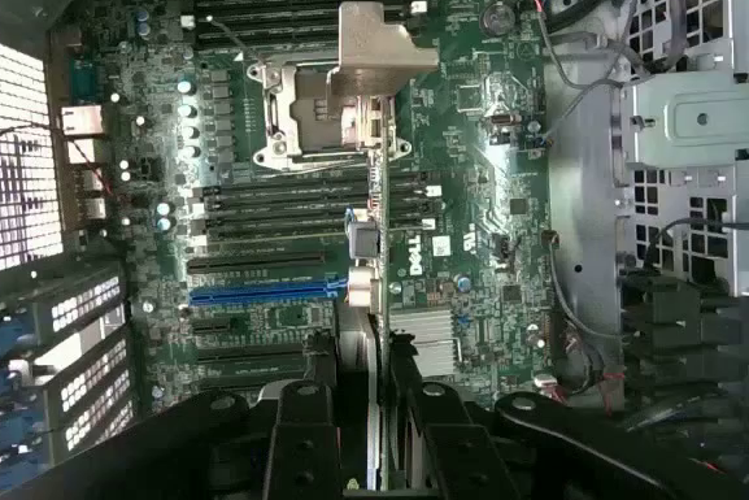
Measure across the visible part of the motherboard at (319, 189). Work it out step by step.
Actual size ≈ 28.1 cm
Edge pixels: (117, 198), (547, 180)
Size in the image = √((547 − 117)² + (198 − 180)²) = 430 px
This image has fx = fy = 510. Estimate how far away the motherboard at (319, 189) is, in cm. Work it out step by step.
Depth = focal length × actual size ÷ size in the image = 510 × 28.1 ÷ 430 = 33.3 cm
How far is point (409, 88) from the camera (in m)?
0.331
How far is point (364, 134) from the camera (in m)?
0.145
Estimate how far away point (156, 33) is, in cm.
32.6
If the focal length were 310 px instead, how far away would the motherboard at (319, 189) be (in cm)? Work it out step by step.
Depth = focal length × actual size ÷ size in the image = 310 × 28.1 ÷ 430 = 20.3 cm
